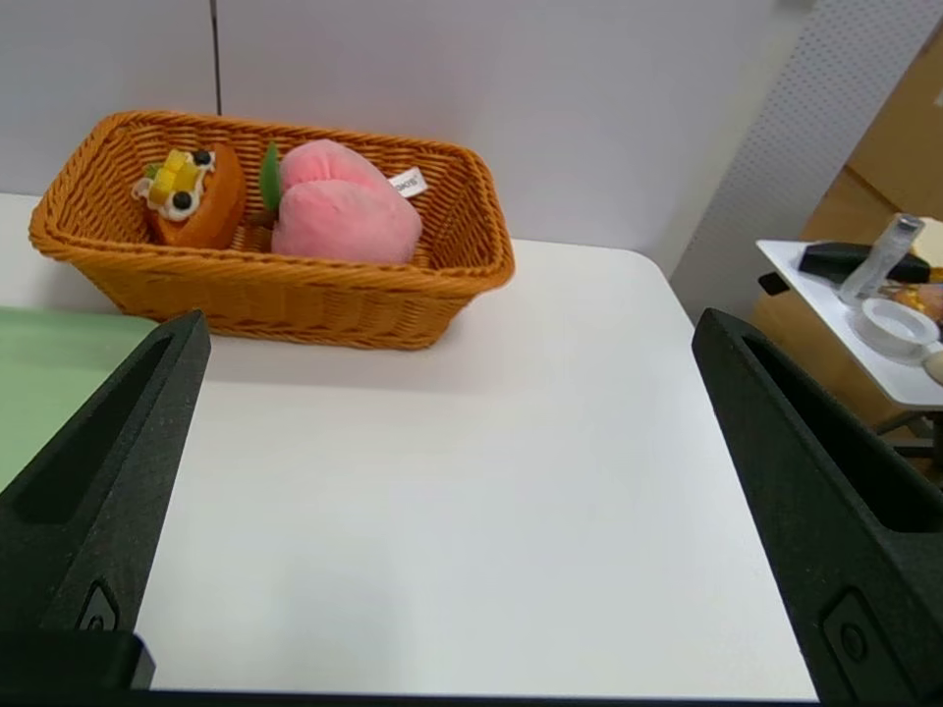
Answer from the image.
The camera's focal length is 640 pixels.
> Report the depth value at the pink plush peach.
16.0 inches
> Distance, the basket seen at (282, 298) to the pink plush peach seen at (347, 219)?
2.5 inches
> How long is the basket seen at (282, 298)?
11.4 inches
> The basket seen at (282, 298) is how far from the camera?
16.0 inches
